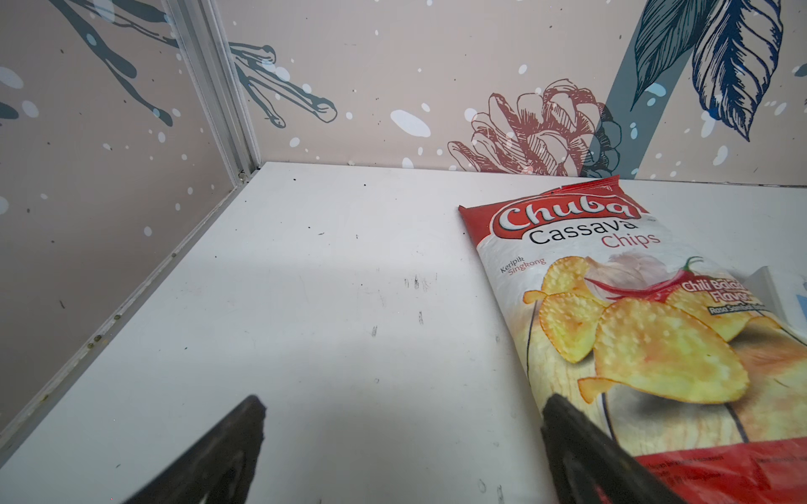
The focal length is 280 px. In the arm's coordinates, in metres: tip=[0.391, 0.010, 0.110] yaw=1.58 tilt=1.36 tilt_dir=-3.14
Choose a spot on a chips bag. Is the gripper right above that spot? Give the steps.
Chips bag: at (643, 334)
Going straight down, the gripper lands at: (396, 493)
Gap right in the picture ~ 0.154 m
Gap up in the picture ~ 0.063 m
Picture right, in the arm's axes = (cos(yaw), sin(yaw)) = (cos(1.58), sin(1.58)) = (-0.009, 1.000)
Picture up, in the arm's axes = (-sin(yaw), cos(yaw)) = (-1.000, -0.009)
Move = gap right * picture right + gap up * picture up = 0.154 * (-0.009, 1.000) + 0.063 * (-1.000, -0.009) = (-0.064, 0.153) m
Target = tip + move = (0.391, 0.010) + (-0.064, 0.153) = (0.327, 0.163) m
Distance to move = sqrt((-0.064)**2 + 0.153**2) = 0.166 m
Lined up (within 0.02 m)? 0.166 >= 0.02, so no
